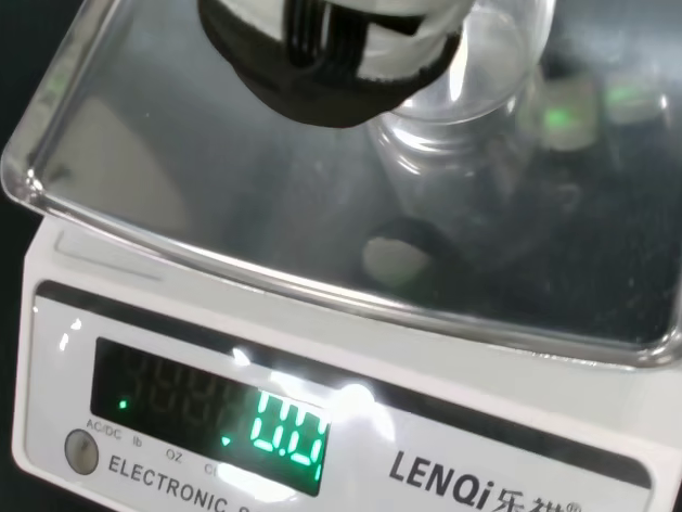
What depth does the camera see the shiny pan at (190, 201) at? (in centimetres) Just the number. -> 17.6
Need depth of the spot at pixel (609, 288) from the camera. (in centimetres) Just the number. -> 15.0
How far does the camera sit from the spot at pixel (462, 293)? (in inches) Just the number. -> 6.1
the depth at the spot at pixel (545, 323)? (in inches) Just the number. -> 5.9
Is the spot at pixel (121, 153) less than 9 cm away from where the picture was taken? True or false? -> false
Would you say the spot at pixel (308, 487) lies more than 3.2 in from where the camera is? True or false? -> true
